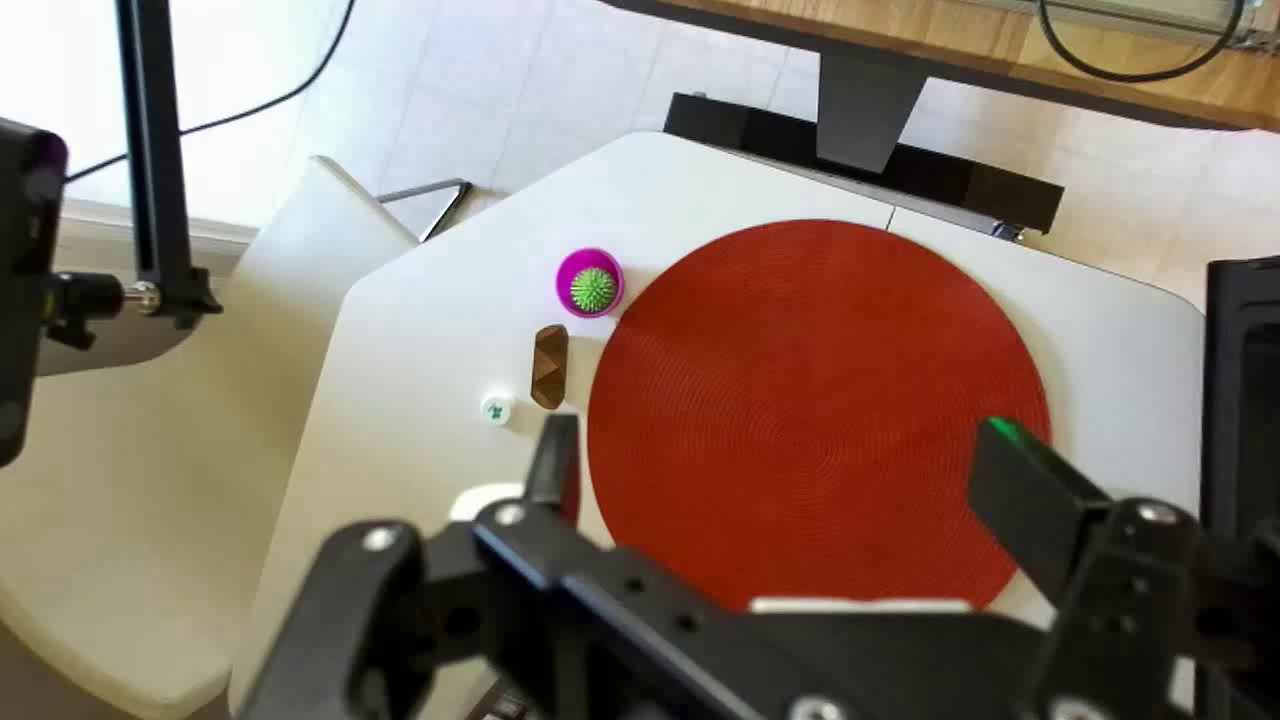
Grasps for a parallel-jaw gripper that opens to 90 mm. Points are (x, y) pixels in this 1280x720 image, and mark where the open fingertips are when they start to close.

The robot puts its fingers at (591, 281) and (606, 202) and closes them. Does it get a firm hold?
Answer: No

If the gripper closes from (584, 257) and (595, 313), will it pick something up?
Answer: No

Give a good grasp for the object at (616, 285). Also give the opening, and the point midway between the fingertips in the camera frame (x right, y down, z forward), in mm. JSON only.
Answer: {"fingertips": [[592, 329], [603, 239]], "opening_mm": 78, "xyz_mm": [-37, -67, 633]}

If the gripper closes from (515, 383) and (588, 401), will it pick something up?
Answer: Yes

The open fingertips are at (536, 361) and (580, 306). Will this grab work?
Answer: No

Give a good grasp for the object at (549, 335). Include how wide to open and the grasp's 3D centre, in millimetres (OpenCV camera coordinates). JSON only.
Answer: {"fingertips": [[523, 359], [587, 371]], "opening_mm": 61, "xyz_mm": [-76, 3, 650]}

